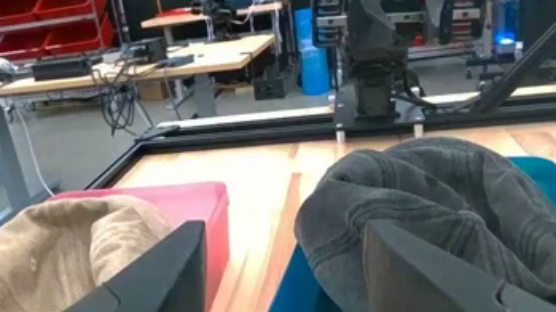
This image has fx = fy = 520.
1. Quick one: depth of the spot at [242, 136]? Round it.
I'd estimate 81 centimetres.
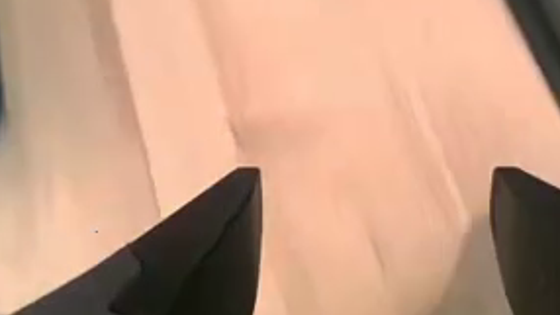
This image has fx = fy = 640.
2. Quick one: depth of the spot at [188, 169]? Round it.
I'd estimate 34 centimetres.
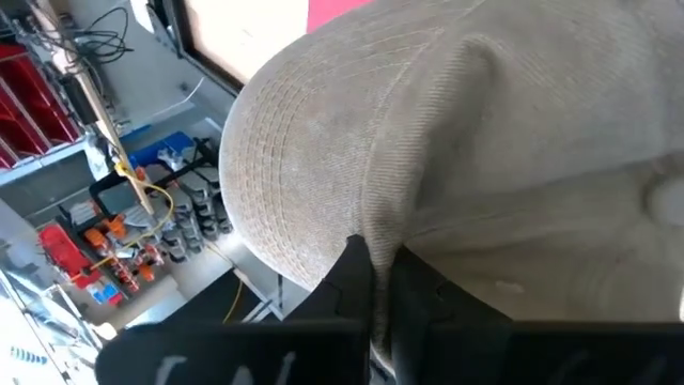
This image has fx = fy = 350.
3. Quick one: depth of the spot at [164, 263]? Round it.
I'd estimate 322 centimetres.
